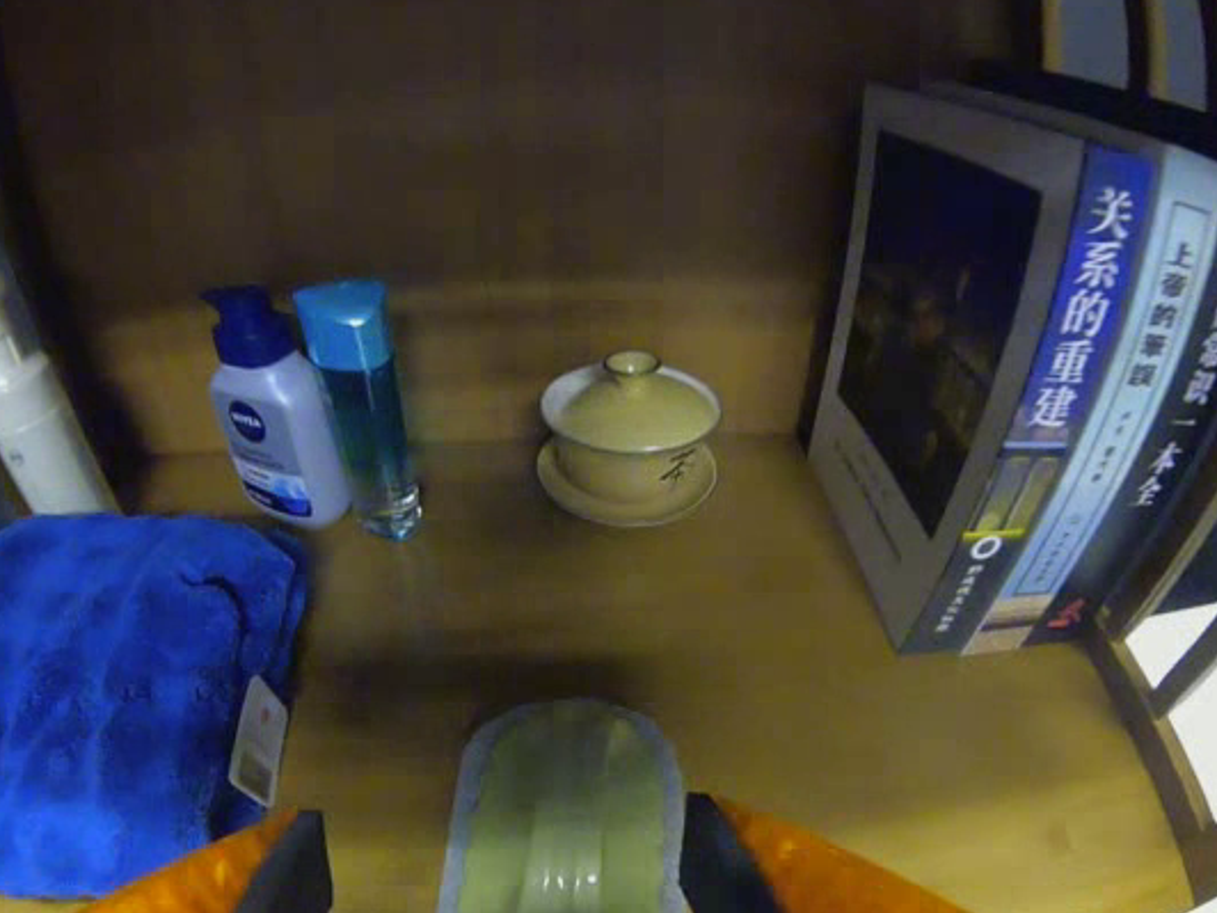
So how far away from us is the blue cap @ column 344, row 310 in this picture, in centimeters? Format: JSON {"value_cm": 28.5}
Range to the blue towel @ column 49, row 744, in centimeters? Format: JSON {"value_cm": 22.1}
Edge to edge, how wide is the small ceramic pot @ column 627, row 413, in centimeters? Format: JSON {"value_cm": 7.6}
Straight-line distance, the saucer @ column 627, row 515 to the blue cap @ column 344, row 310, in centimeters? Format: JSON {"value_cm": 17.5}
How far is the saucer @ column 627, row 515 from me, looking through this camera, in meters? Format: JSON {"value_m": 0.363}
